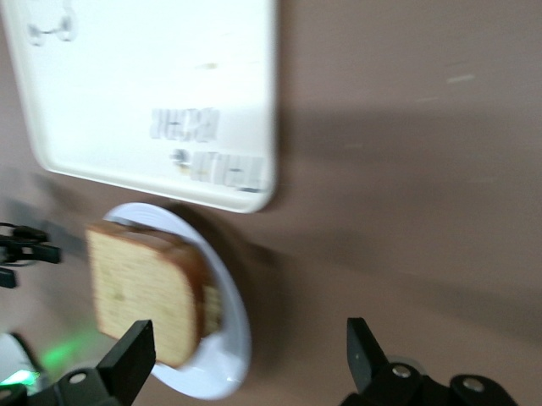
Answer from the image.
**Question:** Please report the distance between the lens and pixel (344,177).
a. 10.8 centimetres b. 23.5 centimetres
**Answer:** b

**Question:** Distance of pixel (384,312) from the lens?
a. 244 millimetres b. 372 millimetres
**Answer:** a

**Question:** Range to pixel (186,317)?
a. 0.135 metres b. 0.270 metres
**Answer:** b

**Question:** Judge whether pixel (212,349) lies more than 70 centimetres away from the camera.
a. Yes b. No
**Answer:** b

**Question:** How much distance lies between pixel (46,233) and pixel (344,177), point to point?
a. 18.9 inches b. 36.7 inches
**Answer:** a

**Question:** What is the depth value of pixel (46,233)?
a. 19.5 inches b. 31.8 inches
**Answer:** a

